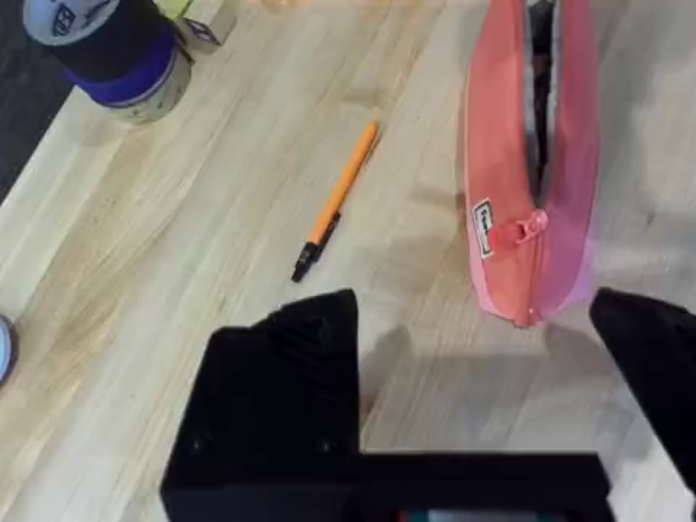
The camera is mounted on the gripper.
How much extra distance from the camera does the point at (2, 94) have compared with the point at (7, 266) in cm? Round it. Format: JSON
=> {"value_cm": 116}
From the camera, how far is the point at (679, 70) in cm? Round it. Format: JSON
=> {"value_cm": 39}
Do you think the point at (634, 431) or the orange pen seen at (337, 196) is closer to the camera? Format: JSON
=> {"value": "point at (634, 431)"}
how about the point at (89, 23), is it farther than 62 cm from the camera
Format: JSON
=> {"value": false}
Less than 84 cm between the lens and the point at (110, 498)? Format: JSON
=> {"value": true}
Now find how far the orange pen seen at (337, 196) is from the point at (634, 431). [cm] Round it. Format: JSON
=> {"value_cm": 26}
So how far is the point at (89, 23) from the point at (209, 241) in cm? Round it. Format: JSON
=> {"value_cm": 20}
